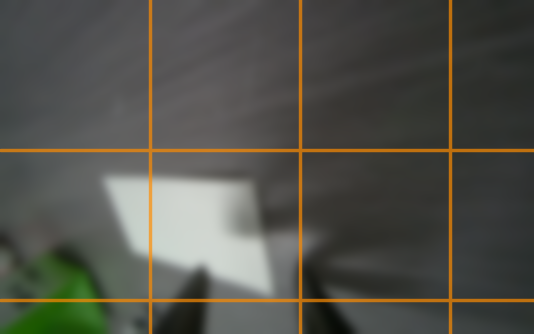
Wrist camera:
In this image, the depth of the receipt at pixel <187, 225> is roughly 5.0 inches.
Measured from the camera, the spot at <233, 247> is 4.5 inches away.
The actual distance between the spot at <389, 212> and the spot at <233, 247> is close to 3.3 inches.
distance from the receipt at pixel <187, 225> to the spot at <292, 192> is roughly 3.1 inches
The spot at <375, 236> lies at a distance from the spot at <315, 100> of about 2.2 inches.
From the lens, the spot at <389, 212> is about 2.8 inches away.
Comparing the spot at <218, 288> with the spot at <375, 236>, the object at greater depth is the spot at <218, 288>.
